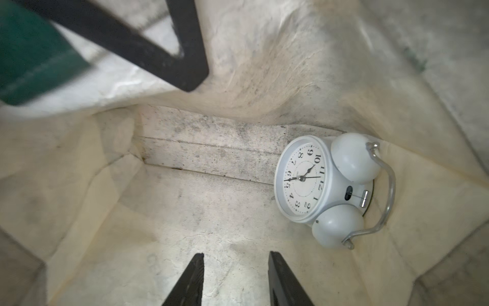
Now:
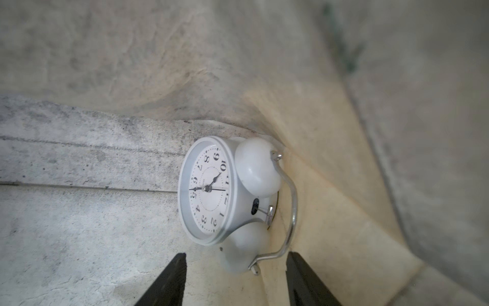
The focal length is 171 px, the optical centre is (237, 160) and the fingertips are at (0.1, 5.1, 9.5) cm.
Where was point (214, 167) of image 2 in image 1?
[308, 161]
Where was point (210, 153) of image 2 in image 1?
[304, 150]
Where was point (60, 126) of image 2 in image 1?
[204, 133]
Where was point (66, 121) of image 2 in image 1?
[208, 130]
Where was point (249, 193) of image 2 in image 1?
[344, 179]
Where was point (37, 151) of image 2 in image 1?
[191, 150]
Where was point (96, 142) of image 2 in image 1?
[222, 144]
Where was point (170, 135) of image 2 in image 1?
[269, 138]
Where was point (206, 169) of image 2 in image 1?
[300, 163]
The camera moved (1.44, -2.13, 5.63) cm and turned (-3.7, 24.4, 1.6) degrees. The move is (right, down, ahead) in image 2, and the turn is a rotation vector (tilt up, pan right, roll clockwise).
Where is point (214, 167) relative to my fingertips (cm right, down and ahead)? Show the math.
Match in image 1: (308, 161)
Lens distortion: small
With the camera's turn undone = (308, 161) rotated by (3.7, -24.4, -1.6) degrees = (231, 149)
Disparity in y = 149 − 167 = -18 px
Pixels from centre = 149 − 160 = -11 px
Depth = (focal length × move down − pixels from centre × move ahead) ÷ disparity = (171 × (-2.13) − (-11) × 5.63) ÷ (-18) = (-364.23 − (-61.93)) ÷ (-18) = -302.3 ÷ (-18) = 16.8 cm
Right of the camera = (x − centre x) × depth ÷ focal length = (214 − 237) × 16.8 ÷ 171 = -2.3 cm
Down from the camera = (y − centre y) × depth ÷ focal length = (167 − 160) × 16.8 ÷ 171 = 0.7 cm
Offset = (right, down, depth) − fingertips = (-2.3, 0.7, 16.8) − (0.1, 5.1, 9.5) = (-2.4, -4.4, 7.3) cm
Between the fingers? no
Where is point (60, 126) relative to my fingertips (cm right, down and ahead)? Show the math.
Match in image 1: (204, 133)
Lens distortion: small
With the camera's turn undone = (204, 133) rotated by (3.7, -24.4, -1.6) degrees = (113, 117)
Disparity in x = 113 − 60 = 53 px
Pixels from centre = 113 − 237 = -124 px
Depth = (focal length × move right − pixels from centre × move ahead) ÷ disparity = (171 × 1.44 − (-124) × 5.63) ÷ 53 = (246.24 − (-698.12)) ÷ 53 = 944.36 ÷ 53 = 17.8 cm
Right of the camera = (x − centre x) × depth ÷ focal length = (60 − 237) × 17.8 ÷ 171 = -18.4 cm
Down from the camera = (y − centre y) × depth ÷ focal length = (126 − 160) × 17.8 ÷ 171 = -3.5 cm
Offset = (right, down, depth) − fingertips = (-18.4, -3.5, 17.8) − (0.1, 5.1, 9.5) = (-18.5, -8.6, 8.3) cm
Between the fingers? no
